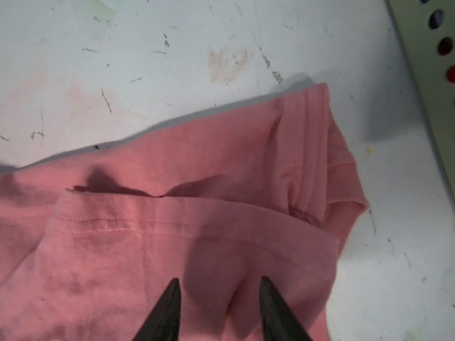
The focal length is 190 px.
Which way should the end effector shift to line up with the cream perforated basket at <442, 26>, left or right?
right
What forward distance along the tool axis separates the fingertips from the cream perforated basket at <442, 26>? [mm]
68 mm
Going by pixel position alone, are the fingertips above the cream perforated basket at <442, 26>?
no
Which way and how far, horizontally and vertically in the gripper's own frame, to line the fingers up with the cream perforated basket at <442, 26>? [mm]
right by 127 mm, then up by 110 mm
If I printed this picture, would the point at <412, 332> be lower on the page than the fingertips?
yes
